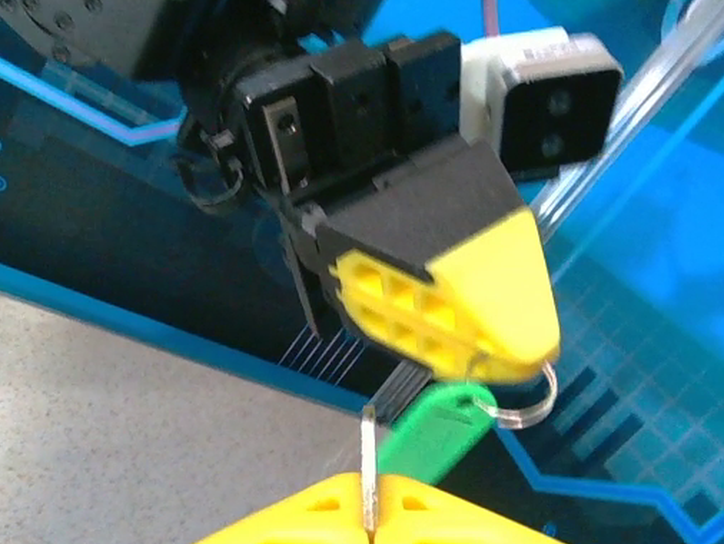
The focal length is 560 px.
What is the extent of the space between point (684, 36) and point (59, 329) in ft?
2.87

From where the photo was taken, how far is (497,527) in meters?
0.07

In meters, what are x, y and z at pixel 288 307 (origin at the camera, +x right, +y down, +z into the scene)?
(-0.108, 0.052, 0.821)

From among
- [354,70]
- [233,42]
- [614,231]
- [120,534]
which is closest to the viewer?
[354,70]

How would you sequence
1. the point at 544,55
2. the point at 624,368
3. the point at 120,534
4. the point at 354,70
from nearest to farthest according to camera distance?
1. the point at 354,70
2. the point at 544,55
3. the point at 120,534
4. the point at 624,368

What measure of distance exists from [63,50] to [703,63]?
2.707 feet

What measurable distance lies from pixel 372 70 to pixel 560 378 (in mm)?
663

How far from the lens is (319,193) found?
17.4cm

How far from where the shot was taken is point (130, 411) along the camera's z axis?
58.4 centimetres

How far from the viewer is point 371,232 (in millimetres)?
153

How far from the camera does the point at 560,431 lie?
2.313 feet

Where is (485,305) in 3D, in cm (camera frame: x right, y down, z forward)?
(3.1, 0.9, 14.2)

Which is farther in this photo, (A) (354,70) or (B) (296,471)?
(B) (296,471)

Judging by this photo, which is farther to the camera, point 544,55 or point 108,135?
point 108,135

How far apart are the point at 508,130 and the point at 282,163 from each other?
0.281ft

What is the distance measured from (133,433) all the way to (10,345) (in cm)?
15.0

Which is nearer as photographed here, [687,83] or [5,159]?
[5,159]

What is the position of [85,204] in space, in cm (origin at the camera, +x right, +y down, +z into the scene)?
(-32.7, -8.0, 66.4)

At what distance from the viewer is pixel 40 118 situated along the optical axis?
605mm

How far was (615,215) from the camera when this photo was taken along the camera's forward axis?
776 mm

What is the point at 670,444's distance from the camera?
23.47 inches

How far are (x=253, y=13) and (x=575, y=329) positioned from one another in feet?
2.10

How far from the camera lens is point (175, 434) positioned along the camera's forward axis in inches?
23.43
